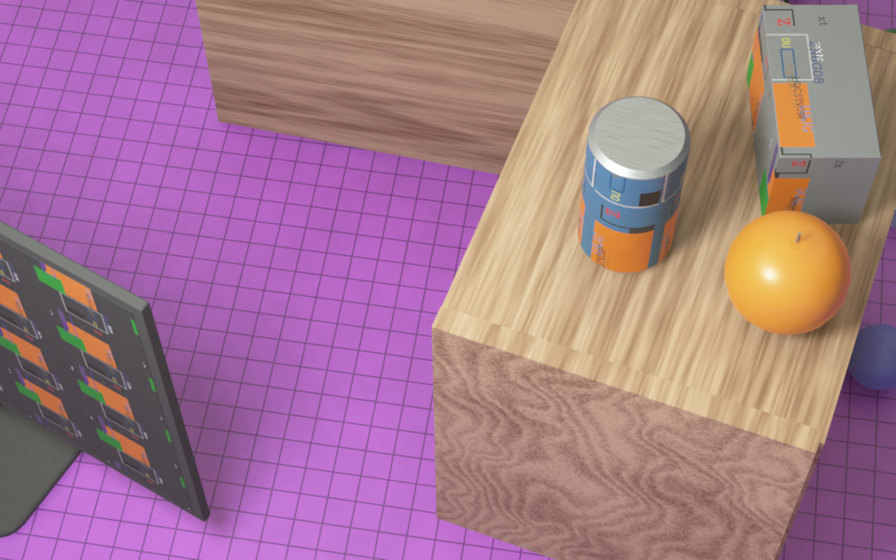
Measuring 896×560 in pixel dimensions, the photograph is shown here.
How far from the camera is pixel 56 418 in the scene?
139.6 cm

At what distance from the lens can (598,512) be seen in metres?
1.359

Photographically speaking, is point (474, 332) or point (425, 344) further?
point (425, 344)

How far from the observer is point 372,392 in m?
1.546

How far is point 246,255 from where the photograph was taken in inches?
63.73

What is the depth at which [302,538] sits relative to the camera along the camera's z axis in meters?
1.475

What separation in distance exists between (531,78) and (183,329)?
1.239 ft

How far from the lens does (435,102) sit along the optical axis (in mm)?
1588

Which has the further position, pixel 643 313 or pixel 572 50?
pixel 572 50

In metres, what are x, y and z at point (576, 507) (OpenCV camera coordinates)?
(0.098, 0.174, 1.365)

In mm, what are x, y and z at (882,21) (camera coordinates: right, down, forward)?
(427, -254, 1757)

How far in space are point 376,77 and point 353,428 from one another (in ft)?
1.017

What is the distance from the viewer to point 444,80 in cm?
155.7

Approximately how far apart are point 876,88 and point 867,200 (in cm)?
10.1

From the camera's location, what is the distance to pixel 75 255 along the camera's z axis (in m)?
1.619

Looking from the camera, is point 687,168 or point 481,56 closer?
point 687,168

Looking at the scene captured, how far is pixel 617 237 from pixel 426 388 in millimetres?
398

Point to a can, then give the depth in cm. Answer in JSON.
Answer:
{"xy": [632, 183], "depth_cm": 113.7}
